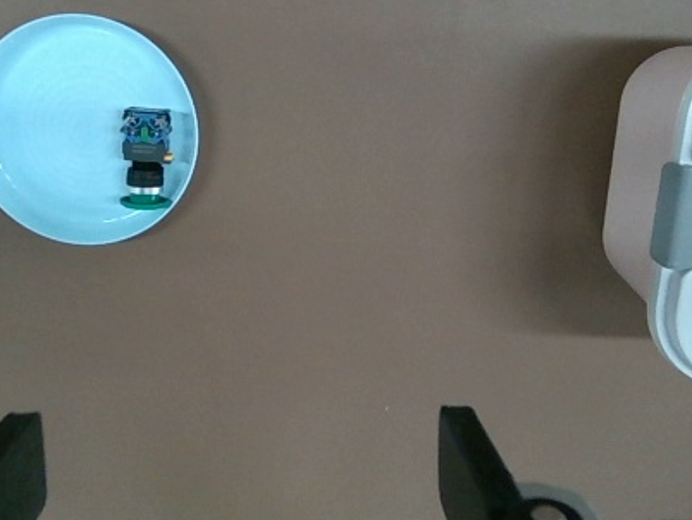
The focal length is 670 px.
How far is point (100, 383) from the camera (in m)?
0.59
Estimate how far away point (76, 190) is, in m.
0.55
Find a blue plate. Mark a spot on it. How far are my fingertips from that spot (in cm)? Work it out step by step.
Where the fingertips would meet: pixel (246, 419), depth ≈ 16.4 cm
Blue plate: pixel (50, 92), depth ≈ 53.0 cm
Ahead = object depth - fingertip depth = 53.0 - 16.4 = 36.6 cm
Right of the fingertips ≈ -17.9 cm
Down from the fingertips ≈ -12.2 cm
Distance = √(ahead² + right² + down²) = √(36.6² + (-17.9)² + (-12.2)²) = 42.5 cm
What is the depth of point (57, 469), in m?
0.62
